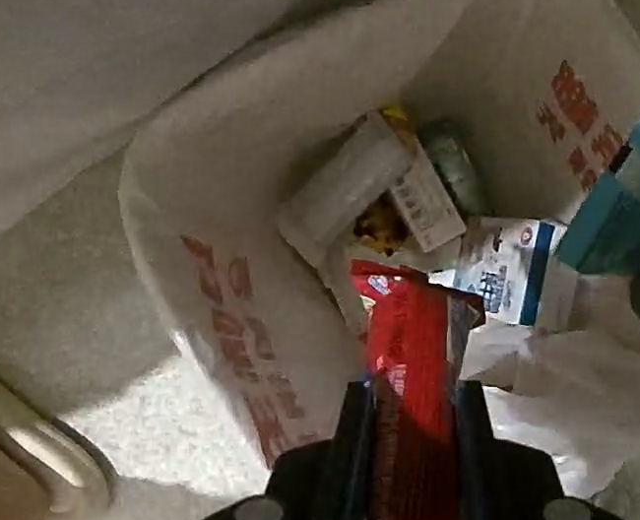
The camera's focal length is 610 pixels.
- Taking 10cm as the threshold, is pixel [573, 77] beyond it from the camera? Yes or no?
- yes
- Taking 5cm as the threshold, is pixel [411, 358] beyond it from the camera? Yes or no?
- yes
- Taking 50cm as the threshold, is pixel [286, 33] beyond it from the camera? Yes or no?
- no
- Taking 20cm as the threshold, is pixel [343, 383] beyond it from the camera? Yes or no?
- yes
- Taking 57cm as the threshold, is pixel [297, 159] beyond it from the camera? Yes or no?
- no
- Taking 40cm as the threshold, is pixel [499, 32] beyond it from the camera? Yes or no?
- no
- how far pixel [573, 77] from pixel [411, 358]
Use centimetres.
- 20cm
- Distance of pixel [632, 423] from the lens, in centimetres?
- 23cm
